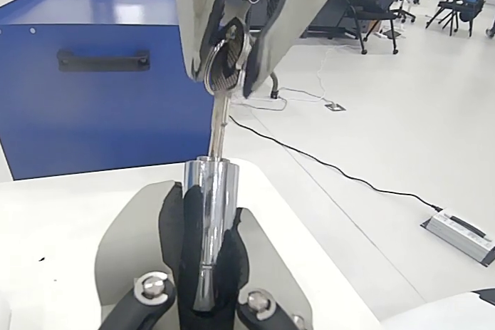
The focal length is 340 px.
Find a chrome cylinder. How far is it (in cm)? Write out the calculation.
Position in the image: (215, 177)
Edge pixels: (204, 311), (211, 157)
Size in pixels = √((211 - 204)² + (311 - 157)²) = 154 px
Real size ≈ 5.1 cm
Depth = focal length × real size / size in pixels = 340 × 5.1 / 154 = 11.3 cm
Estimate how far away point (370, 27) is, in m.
4.295
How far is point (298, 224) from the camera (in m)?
0.499
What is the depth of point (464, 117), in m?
2.529
